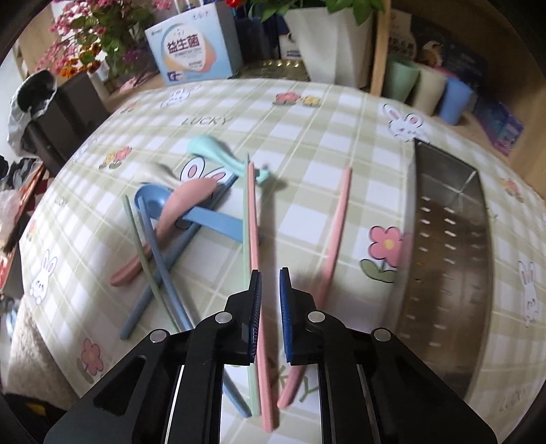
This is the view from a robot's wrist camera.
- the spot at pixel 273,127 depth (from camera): 261 mm
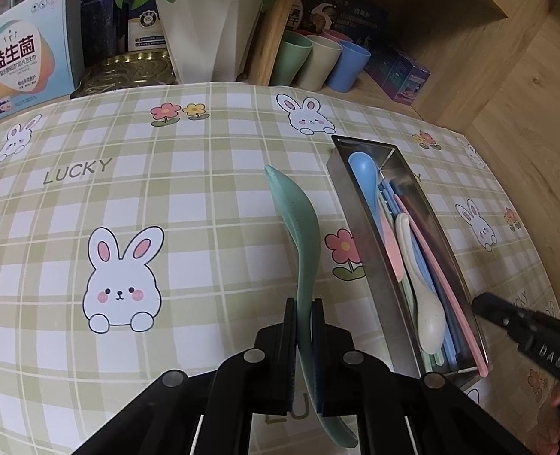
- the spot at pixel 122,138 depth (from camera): 265 mm
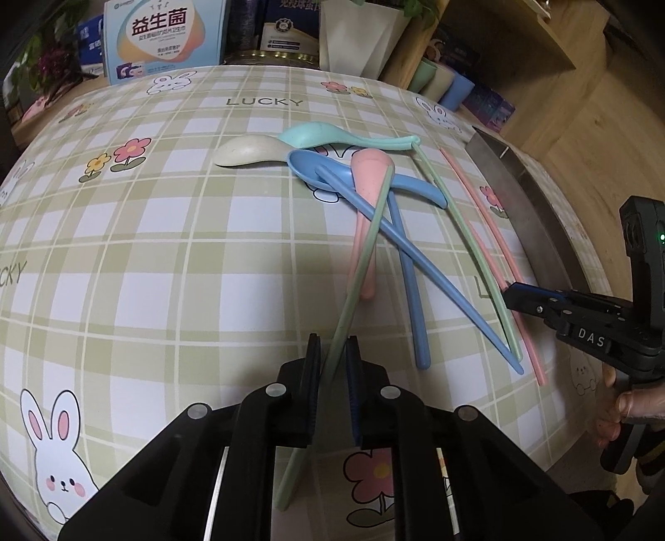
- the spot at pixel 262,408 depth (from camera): 68 mm
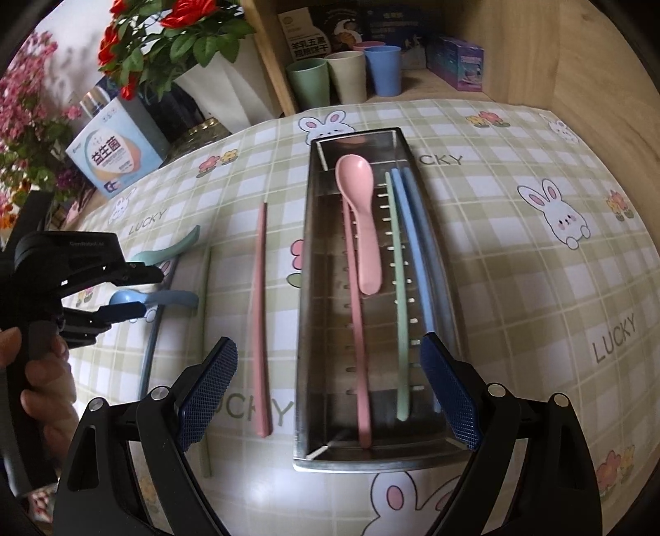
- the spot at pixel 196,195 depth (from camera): 323 mm
